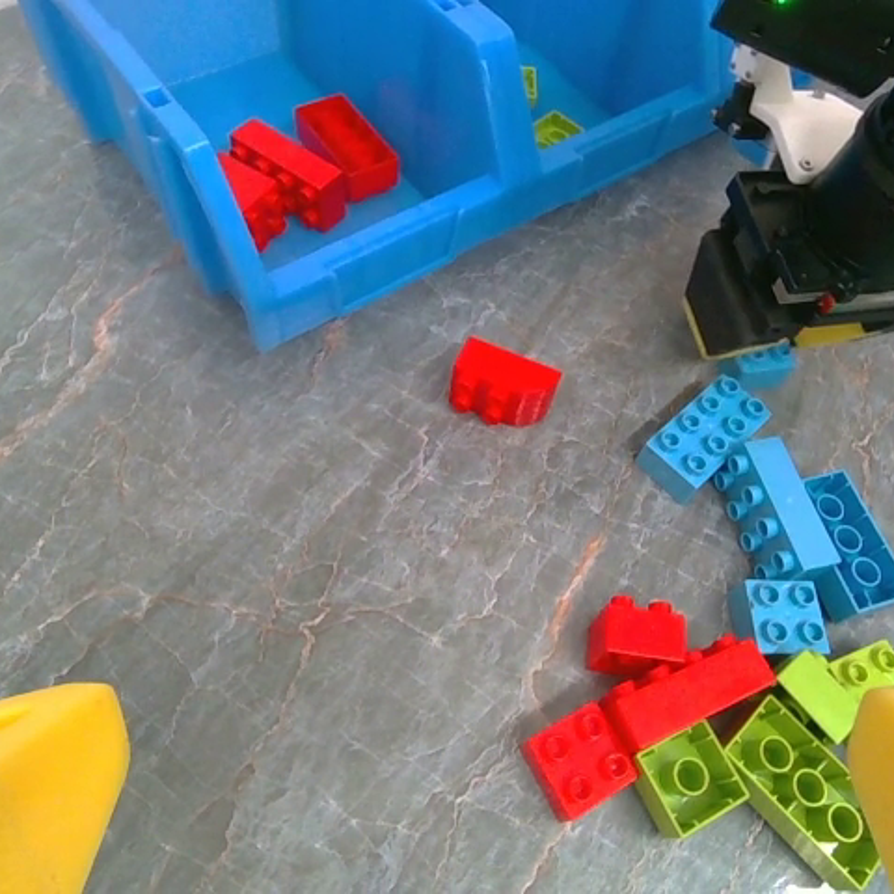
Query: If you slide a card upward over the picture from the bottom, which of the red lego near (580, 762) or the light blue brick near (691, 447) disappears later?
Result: the light blue brick
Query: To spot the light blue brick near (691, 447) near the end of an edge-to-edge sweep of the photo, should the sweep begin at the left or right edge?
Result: left
